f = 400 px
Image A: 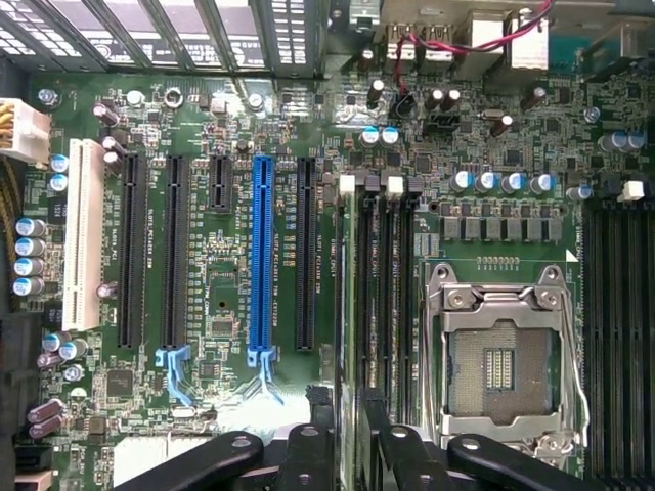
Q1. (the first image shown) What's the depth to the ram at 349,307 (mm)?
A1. I'd say 194 mm.

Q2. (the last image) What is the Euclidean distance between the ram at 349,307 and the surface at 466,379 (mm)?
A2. Best guess: 67 mm.

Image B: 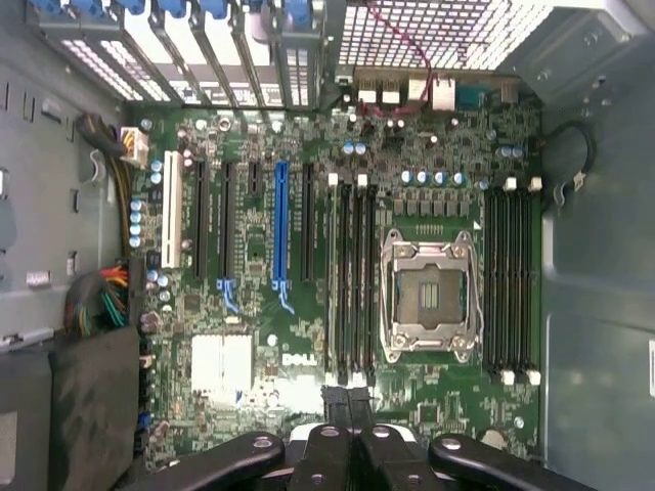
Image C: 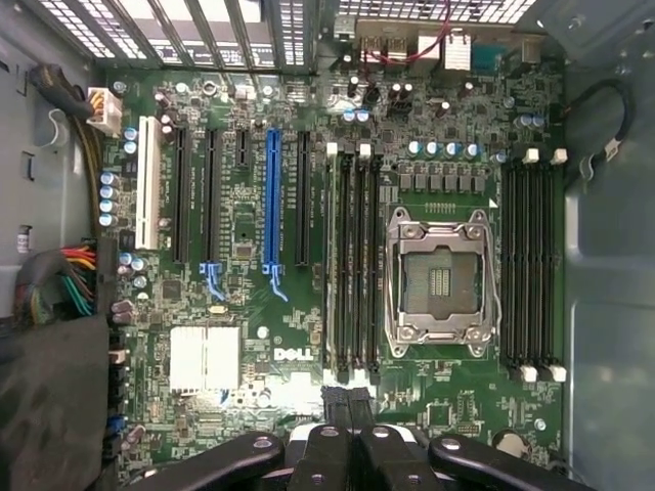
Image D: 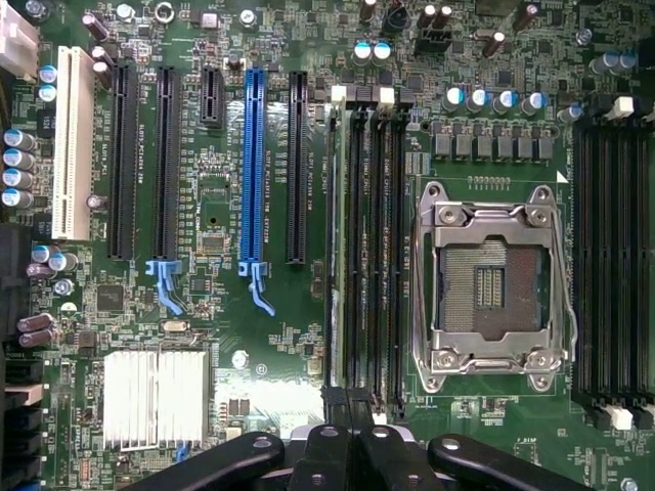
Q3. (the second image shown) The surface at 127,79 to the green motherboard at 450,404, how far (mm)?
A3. Somewhere around 331 mm.

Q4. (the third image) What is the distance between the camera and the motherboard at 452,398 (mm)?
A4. Depth: 279 mm.

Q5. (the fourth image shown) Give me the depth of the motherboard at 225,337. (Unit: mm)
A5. Looks like 192 mm.

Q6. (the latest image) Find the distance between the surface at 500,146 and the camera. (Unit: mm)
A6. It's roughly 196 mm from the lens.

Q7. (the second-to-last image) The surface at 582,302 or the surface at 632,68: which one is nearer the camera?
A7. Closer: the surface at 632,68

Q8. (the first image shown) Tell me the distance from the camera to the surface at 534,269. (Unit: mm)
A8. Looks like 200 mm.

